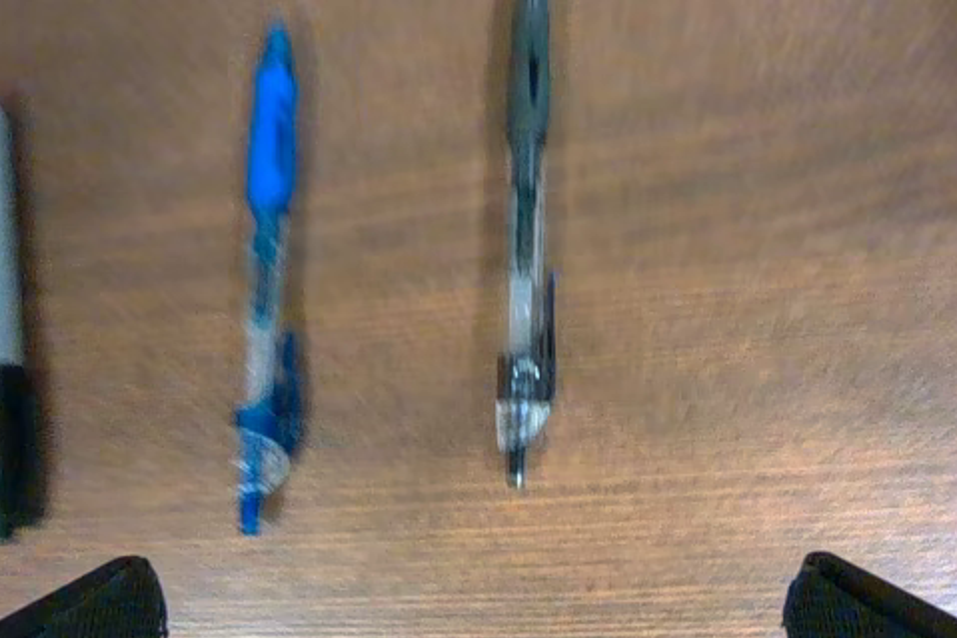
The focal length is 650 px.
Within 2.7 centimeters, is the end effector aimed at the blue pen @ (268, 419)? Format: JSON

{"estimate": false}

